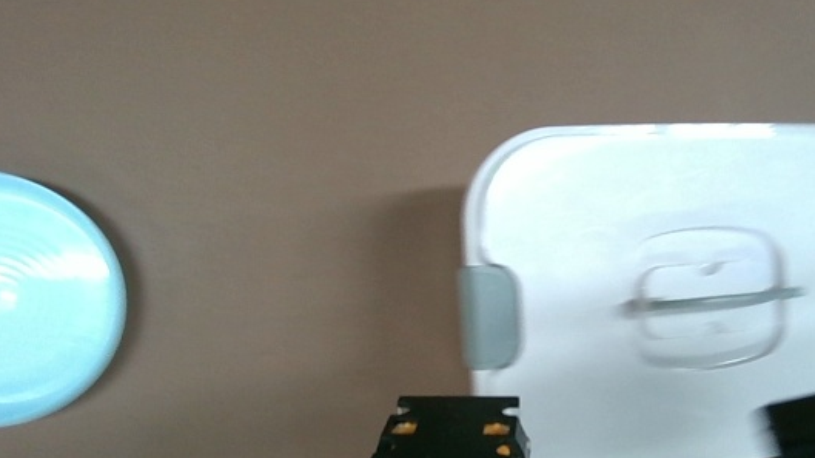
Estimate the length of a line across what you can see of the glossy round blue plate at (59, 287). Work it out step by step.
Actual size ≈ 15.7 cm
Edge pixels: (59, 196), (59, 407)
Size in the image = 407 - 196 = 211 px
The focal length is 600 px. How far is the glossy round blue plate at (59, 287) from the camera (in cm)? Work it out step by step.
Depth = focal length × actual size / size in the image = 600 × 15.7 / 211 = 44.6 cm
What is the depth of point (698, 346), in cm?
40.7
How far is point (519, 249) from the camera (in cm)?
37.5
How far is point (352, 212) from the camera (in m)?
0.502
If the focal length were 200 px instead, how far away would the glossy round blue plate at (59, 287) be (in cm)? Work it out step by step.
Depth = focal length × actual size / size in the image = 200 × 15.7 / 211 = 14.9 cm
